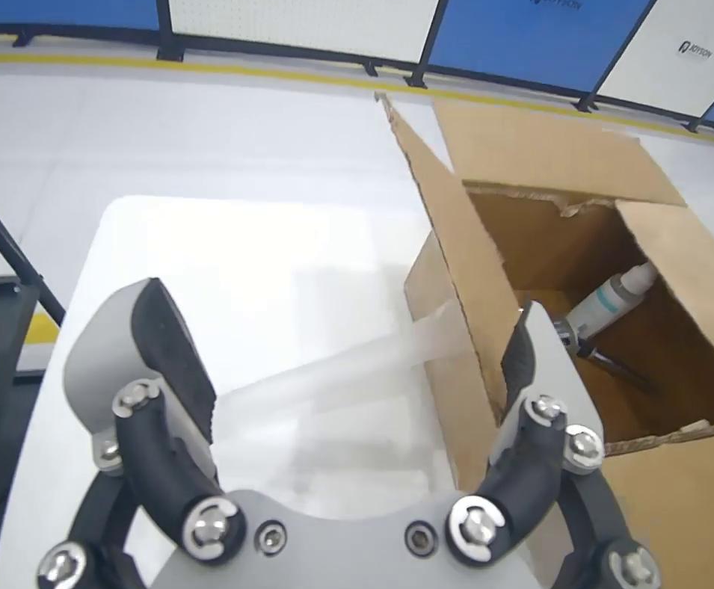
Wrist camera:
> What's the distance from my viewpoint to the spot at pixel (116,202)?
42 centimeters
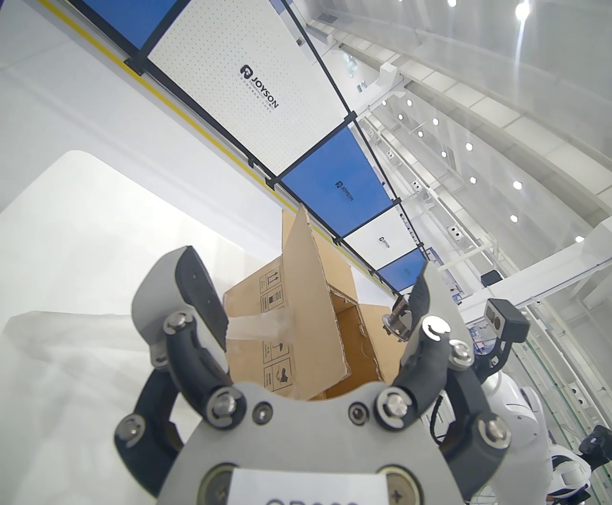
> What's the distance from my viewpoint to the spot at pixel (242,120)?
205 centimeters
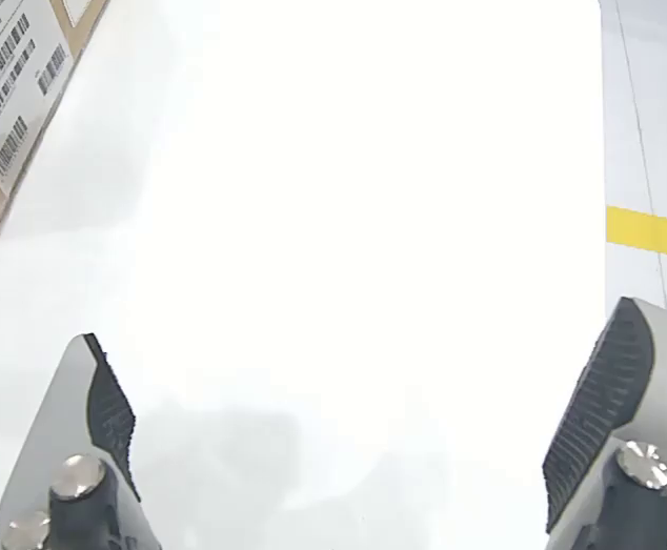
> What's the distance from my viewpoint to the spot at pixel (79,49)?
32 centimeters
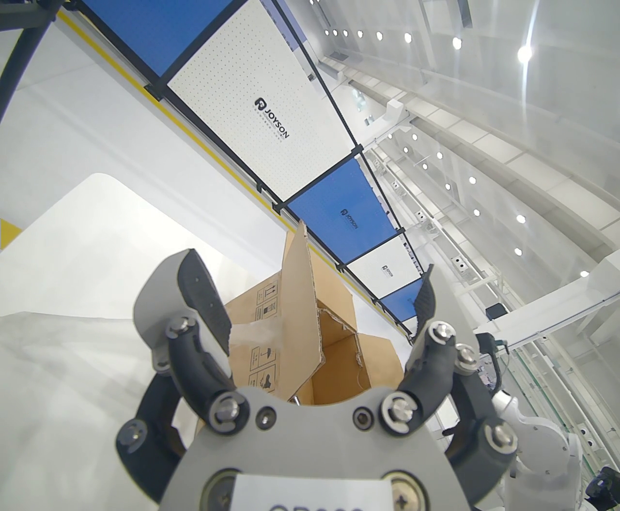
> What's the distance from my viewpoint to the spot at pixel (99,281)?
31 centimeters
